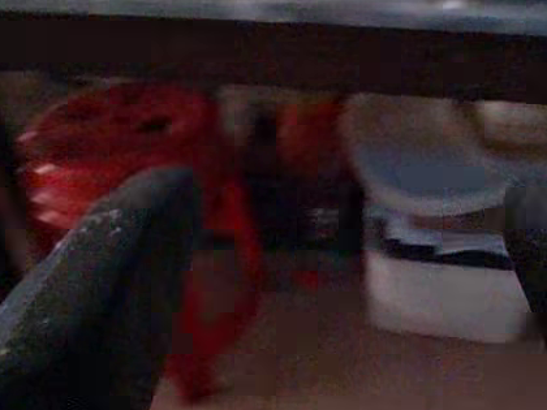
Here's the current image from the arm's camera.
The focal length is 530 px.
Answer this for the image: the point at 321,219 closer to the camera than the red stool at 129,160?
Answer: nope
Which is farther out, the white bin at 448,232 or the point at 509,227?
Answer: the white bin at 448,232
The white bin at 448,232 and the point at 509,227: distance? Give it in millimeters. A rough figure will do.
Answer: approximately 782 millimeters
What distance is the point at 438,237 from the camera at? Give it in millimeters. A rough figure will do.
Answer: approximately 841 millimeters
